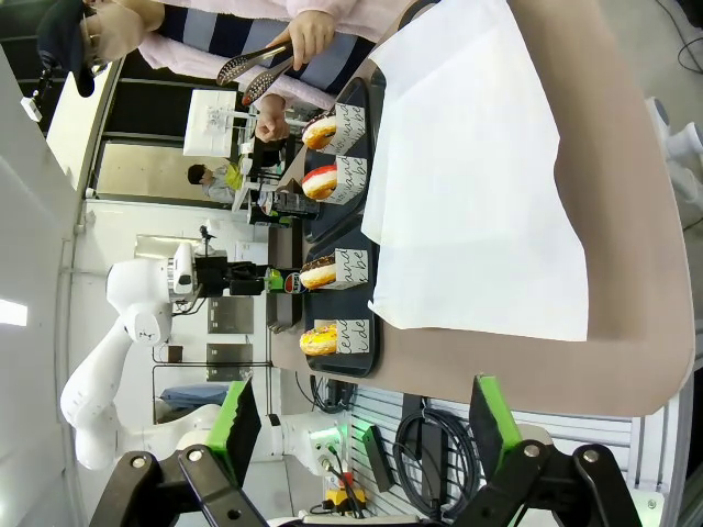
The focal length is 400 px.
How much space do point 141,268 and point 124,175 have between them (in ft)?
12.269

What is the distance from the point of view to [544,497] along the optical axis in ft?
0.271

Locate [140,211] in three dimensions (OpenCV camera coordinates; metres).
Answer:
(-2.245, -0.626, 3.687)

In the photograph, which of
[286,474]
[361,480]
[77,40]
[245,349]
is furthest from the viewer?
[245,349]

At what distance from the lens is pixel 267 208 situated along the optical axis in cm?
100.3

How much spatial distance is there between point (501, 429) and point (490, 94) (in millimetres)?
350

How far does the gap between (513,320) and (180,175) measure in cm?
421.3

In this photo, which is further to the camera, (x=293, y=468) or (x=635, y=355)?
(x=293, y=468)

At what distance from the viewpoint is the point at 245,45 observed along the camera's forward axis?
77.2cm

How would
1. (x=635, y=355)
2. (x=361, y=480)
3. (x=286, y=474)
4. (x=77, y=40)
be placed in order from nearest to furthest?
(x=635, y=355)
(x=77, y=40)
(x=361, y=480)
(x=286, y=474)

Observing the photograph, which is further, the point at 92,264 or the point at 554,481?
the point at 92,264

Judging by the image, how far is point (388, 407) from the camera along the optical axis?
853mm

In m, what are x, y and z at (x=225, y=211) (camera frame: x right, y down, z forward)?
(-1.385, -0.639, 4.032)

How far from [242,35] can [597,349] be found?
87.8 centimetres

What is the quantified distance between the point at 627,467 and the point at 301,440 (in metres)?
0.847

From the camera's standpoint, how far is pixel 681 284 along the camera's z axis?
19.9 centimetres

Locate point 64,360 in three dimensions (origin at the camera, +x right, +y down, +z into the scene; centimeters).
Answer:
(-282.3, 85.8, 305.7)

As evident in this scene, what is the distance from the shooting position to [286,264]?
1.063 meters

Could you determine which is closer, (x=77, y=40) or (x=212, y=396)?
(x=77, y=40)

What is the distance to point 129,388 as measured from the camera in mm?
3450

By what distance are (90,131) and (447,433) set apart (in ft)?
13.633

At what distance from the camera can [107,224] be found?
3543 millimetres

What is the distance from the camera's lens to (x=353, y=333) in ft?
1.967
